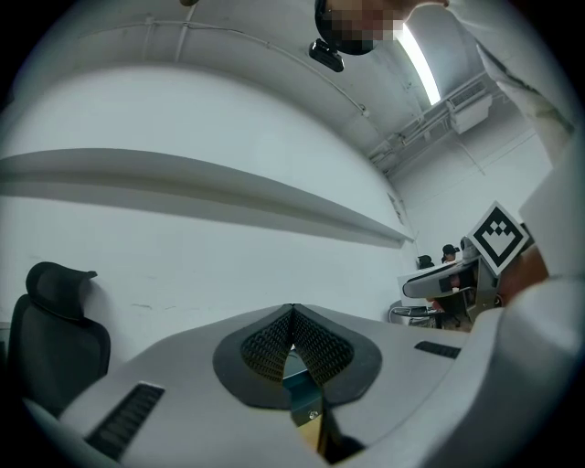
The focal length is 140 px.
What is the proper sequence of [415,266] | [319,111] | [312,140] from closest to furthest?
[312,140], [319,111], [415,266]

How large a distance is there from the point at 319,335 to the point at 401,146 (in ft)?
11.358

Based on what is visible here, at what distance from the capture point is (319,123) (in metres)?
1.462

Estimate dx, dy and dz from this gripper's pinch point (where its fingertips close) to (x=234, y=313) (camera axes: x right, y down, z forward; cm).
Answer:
(-22.6, 24.1, 34.4)

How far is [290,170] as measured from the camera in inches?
26.82

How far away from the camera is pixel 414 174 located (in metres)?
2.374

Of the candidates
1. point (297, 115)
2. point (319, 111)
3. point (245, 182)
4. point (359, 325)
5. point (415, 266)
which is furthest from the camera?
point (415, 266)

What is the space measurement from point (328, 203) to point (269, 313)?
787 millimetres

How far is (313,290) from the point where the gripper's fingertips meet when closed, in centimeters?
63.1

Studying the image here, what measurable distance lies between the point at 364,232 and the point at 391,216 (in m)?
0.727

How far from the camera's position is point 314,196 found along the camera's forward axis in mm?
731

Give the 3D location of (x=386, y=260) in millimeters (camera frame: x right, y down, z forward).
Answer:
(1034, 282, 1347)

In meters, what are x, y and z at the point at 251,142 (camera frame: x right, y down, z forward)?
(-0.208, -0.470, 0.608)

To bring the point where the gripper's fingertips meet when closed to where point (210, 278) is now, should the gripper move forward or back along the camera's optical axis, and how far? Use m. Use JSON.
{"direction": "forward", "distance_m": 0.345}

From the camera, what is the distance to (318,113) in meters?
1.615

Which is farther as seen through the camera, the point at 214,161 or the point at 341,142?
the point at 341,142

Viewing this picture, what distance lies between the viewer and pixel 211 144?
46.8 cm

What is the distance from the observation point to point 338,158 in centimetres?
121.6

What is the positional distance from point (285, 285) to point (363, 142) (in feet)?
8.969

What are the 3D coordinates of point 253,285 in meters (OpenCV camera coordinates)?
(-0.160, 0.209, 0.534)

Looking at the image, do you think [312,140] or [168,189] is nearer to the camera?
[168,189]

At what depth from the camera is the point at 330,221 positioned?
985mm

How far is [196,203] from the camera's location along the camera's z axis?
516 mm

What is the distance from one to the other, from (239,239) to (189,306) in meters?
0.325

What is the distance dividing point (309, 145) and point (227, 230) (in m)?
0.888

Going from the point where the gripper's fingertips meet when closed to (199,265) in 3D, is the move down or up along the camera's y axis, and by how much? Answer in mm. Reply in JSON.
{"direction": "down", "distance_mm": 62}

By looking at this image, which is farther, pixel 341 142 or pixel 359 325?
pixel 341 142
